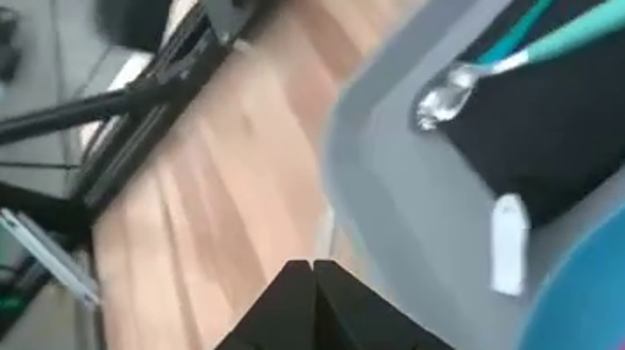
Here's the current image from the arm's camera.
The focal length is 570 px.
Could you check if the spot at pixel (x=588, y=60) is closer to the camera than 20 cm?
nope
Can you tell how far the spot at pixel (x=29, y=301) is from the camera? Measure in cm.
about 74.5 cm
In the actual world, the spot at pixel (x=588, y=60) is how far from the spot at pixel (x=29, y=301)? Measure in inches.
about 28.5 in
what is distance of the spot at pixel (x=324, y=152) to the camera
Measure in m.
about 0.409 m
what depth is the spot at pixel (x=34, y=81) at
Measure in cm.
about 348.1 cm
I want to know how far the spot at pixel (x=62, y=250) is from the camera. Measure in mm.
about 632 mm
